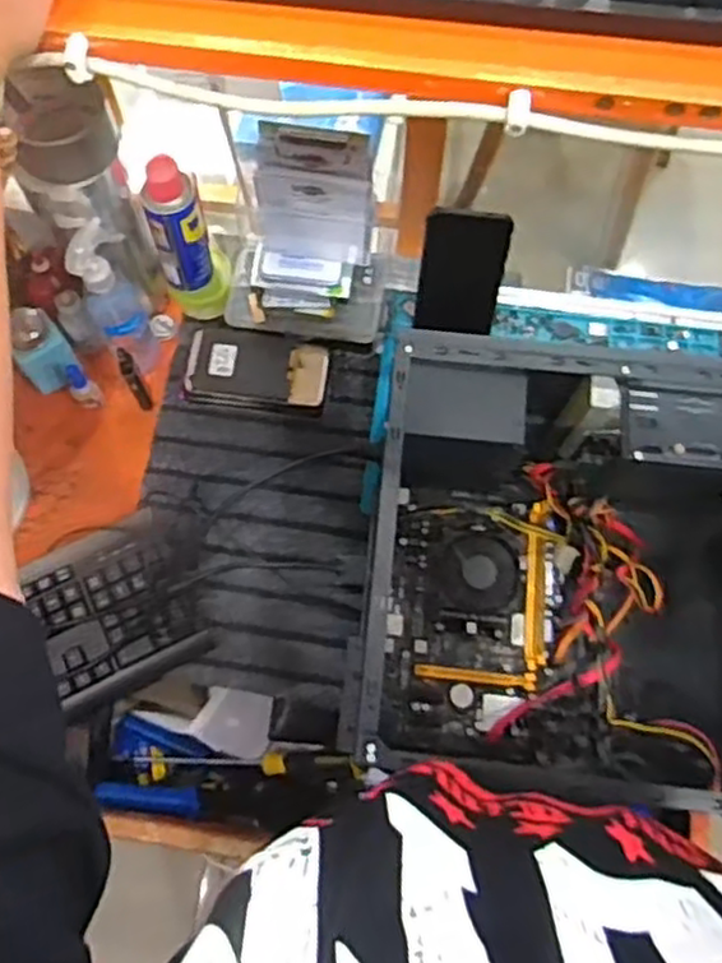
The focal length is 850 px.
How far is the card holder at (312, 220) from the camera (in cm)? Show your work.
Opposite edges: (306, 125), (306, 339)
True size ≈ 19.6 cm
Apparent size = 339 − 125 = 214 px
Depth = focal length × true size ÷ apparent size = 850 × 19.6 ÷ 214 = 77.9 cm
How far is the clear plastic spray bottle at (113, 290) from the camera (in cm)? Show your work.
Opposite edges: (72, 236), (153, 364)
True size ≈ 14.1 cm
Apparent size = √((153 − 72)² + (364 − 236)²) = 151 px
Depth = focal length × true size ÷ apparent size = 850 × 14.1 ÷ 151 = 79.4 cm
